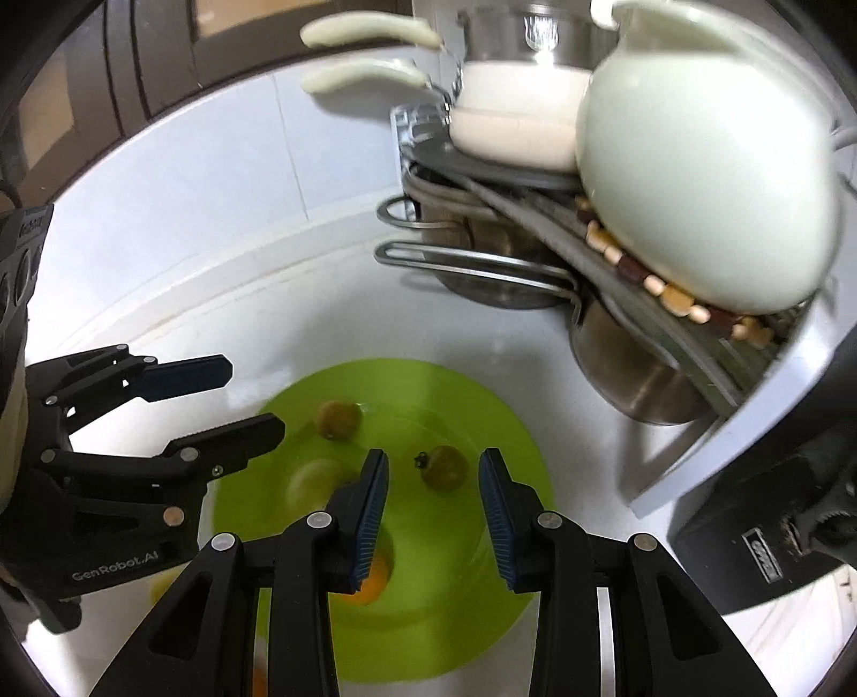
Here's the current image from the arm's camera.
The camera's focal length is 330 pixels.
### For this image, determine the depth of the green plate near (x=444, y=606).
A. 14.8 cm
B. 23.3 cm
A

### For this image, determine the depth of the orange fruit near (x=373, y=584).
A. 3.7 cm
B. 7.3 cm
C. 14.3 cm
C

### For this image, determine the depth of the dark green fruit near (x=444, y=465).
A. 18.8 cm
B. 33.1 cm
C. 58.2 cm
A

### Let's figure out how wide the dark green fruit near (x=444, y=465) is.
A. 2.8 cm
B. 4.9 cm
A

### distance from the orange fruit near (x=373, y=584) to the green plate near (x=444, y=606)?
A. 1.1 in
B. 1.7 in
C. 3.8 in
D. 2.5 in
B

